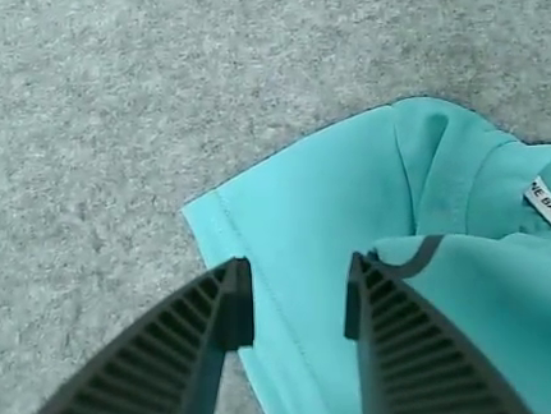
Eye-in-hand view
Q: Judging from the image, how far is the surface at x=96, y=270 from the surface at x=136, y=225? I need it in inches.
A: 1.0 in
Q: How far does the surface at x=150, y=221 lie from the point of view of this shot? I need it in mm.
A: 258 mm
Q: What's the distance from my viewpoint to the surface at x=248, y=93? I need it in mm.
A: 265 mm
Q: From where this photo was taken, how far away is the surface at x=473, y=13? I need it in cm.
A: 25.1 cm
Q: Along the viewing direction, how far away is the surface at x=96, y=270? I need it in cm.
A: 25.7 cm
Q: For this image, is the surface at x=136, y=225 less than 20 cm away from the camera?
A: no
